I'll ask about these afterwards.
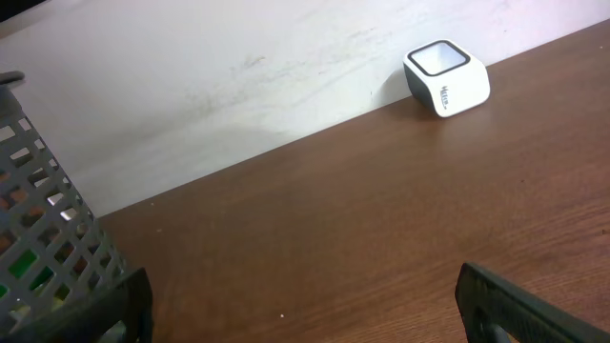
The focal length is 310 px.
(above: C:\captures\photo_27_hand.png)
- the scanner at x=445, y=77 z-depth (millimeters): 469
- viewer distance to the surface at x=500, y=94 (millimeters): 488
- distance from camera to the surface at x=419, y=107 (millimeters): 558
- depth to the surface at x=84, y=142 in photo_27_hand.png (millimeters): 613
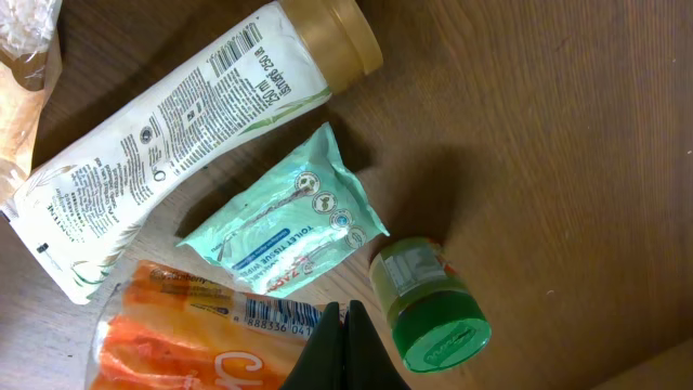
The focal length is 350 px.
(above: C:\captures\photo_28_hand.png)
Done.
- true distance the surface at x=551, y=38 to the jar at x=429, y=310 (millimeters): 191
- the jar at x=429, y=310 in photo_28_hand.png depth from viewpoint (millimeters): 235
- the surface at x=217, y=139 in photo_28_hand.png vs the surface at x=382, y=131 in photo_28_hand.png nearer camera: surface at x=217, y=139 in photo_28_hand.png
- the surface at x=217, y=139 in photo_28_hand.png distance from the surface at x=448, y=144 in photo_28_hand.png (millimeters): 162
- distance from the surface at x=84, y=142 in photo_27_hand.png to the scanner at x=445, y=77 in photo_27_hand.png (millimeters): 677
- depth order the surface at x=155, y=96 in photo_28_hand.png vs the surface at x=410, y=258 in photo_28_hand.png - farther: surface at x=410, y=258 in photo_28_hand.png
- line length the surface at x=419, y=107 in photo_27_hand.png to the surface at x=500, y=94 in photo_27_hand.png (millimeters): 126
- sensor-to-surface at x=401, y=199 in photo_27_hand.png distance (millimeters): 372
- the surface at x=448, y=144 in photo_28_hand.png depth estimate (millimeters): 248
